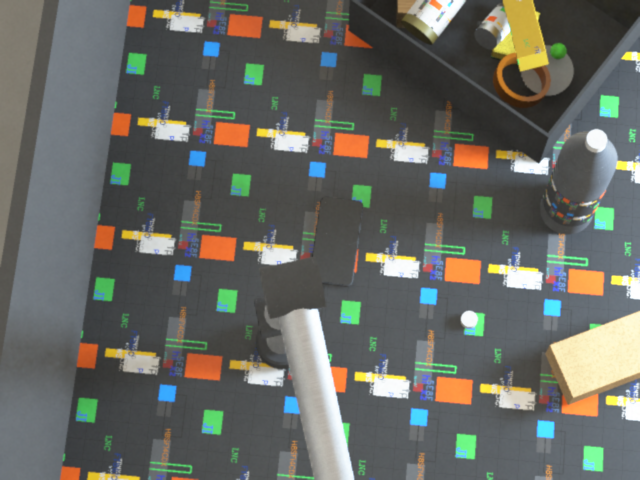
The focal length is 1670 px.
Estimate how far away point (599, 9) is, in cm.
287.2
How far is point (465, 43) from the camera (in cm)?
285.1
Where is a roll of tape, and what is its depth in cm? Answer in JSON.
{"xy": [514, 97], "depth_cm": 274.1}
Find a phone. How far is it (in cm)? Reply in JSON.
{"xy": [337, 239], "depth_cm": 273.3}
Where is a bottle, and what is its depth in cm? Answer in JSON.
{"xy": [493, 28], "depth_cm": 274.5}
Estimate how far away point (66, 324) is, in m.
2.543
